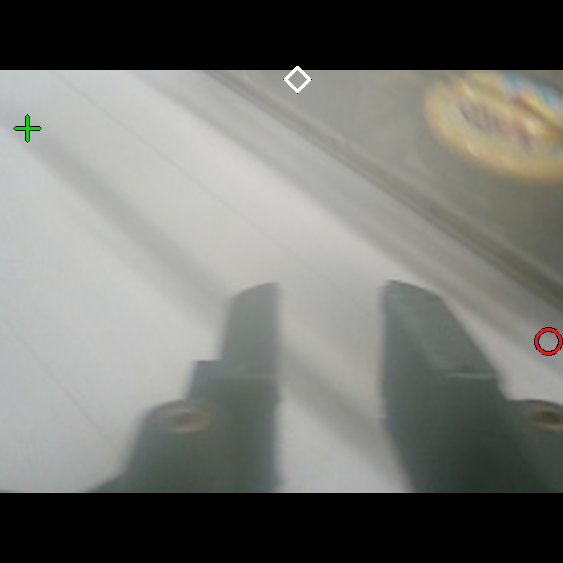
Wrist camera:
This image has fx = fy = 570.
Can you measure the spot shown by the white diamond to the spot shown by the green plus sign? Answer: 0.119 metres.
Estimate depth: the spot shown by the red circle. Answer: 0.196 metres.
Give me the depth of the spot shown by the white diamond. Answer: 0.244 metres.
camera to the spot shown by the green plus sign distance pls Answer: 0.248 metres.
